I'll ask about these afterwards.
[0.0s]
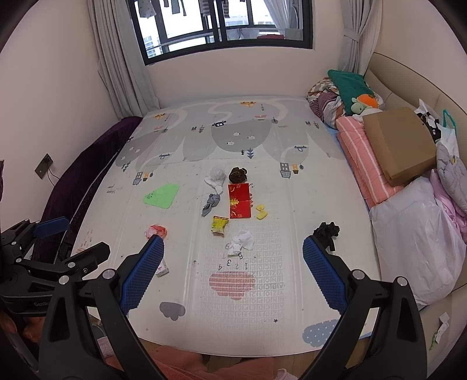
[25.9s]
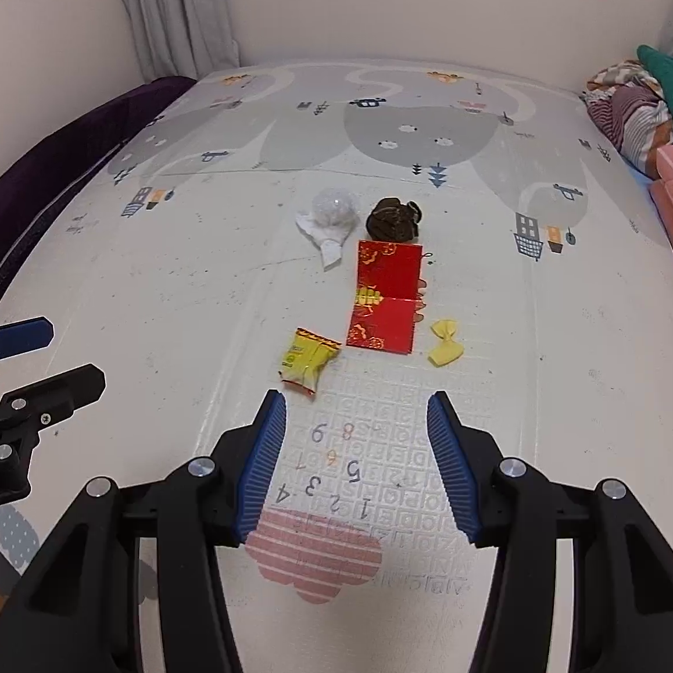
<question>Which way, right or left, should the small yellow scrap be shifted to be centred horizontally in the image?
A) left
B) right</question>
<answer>A</answer>
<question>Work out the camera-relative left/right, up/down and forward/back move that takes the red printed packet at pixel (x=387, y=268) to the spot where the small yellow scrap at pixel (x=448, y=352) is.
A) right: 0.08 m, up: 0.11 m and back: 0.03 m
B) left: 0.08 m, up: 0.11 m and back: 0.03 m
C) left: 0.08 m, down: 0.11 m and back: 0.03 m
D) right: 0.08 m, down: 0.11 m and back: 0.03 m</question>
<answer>D</answer>
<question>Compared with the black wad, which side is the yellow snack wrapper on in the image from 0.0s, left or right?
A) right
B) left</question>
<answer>B</answer>
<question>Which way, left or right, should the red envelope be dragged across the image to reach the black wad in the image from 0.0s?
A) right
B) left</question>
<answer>A</answer>
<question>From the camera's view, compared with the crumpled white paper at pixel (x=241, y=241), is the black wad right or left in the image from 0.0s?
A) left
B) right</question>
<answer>B</answer>
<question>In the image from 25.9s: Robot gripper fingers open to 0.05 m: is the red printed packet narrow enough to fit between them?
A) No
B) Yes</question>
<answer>A</answer>
